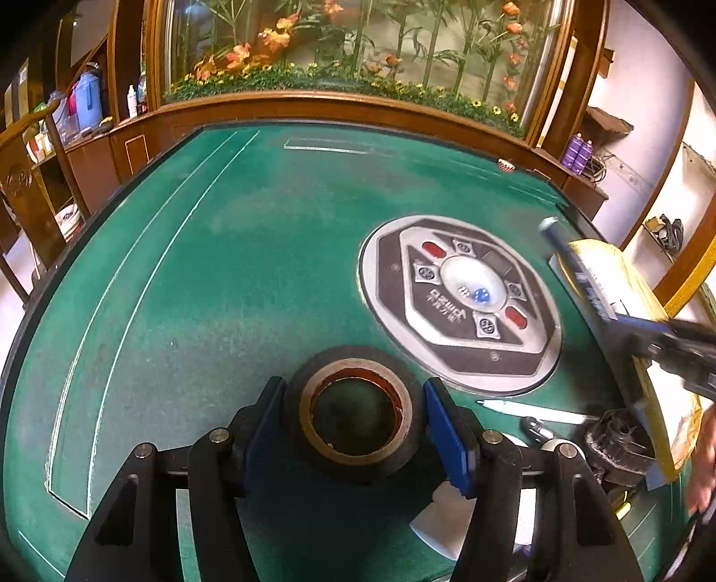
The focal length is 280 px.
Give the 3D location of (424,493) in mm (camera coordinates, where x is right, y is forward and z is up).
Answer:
(36, 113, -93)

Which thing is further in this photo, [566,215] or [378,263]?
[566,215]

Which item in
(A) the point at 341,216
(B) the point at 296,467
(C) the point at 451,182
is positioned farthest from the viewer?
(C) the point at 451,182

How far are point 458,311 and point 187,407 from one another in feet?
0.61

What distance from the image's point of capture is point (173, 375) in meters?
0.13

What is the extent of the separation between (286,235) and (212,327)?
0.331ft

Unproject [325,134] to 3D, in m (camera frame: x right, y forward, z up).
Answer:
(-0.050, 0.408, 0.302)

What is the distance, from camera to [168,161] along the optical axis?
308mm

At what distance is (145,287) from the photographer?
0.17m

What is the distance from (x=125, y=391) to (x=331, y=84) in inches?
48.55

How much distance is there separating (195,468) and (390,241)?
0.704 ft

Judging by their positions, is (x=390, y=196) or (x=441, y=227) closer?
(x=441, y=227)

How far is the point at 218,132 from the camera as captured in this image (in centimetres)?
39.4

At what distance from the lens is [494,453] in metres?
0.07

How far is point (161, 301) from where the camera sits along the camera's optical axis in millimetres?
161

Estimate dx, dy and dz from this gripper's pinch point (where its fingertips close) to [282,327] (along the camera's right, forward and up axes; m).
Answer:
(-0.043, 0.033, 0.023)

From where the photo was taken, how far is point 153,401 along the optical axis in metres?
0.12

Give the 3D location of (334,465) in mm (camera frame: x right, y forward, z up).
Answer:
(-7, 95, -61)

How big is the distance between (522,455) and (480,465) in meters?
0.02

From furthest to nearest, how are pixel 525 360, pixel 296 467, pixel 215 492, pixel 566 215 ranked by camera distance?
pixel 566 215, pixel 525 360, pixel 296 467, pixel 215 492

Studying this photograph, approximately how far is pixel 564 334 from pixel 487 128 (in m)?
1.21

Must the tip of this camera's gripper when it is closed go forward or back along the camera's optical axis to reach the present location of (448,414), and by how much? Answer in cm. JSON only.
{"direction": "back", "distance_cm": 4.3}

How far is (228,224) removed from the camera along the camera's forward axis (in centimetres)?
22.0

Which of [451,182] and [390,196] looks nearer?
[390,196]

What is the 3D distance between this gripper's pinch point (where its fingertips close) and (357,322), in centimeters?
5.1

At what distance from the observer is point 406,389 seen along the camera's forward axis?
11.2 cm

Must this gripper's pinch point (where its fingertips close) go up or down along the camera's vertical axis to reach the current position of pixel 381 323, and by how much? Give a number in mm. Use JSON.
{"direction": "up", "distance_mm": 25}
